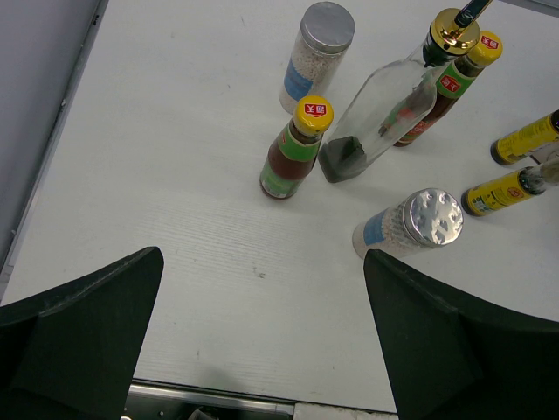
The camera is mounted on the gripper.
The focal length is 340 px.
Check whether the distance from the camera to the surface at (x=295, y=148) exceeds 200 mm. Yes
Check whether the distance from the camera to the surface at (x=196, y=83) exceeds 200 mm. Yes
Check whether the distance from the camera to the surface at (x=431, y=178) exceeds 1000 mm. No
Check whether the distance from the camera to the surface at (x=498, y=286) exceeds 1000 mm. No
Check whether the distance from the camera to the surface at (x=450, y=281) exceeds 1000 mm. No
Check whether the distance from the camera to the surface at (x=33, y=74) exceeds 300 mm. Yes
